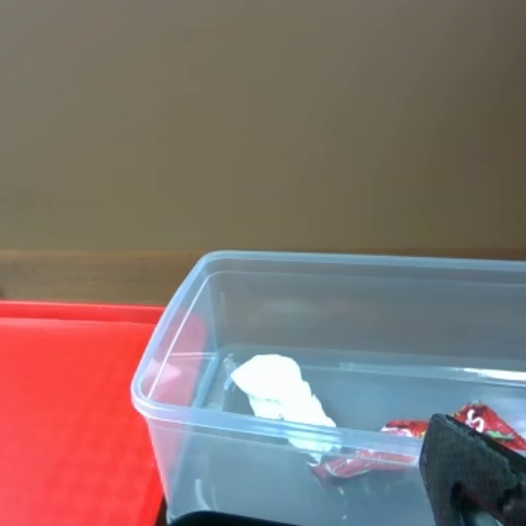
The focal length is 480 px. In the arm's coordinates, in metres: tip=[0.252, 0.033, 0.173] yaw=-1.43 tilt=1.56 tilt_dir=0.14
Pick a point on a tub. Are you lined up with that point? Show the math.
Tub: pixel (168, 364)
Where the gripper would land if lowered straight down: below the picture
Error right in the picture ≈ -0.022 m
Error up in the picture ≈ 0.149 m
Picture right, in the arm's axes = (cos(yaw), sin(yaw)) = (cos(-1.43), sin(-1.43)) = (0.140, -0.990)
Picture up, in the arm's axes = (-sin(yaw), cos(yaw)) = (0.990, 0.140)
Move = error right * picture right + error up * picture up = -0.022 * (0.140, -0.990) + 0.149 * (0.990, 0.140) = (0.144, 0.043) m
Target = tip + move = (0.252, 0.033) + (0.144, 0.043) = (0.396, 0.076) m
Length of the move = sqrt(0.144^2 + 0.043^2) = 0.150 m
Lined up (within 0.02 m)? 0.150 >= 0.02, so no
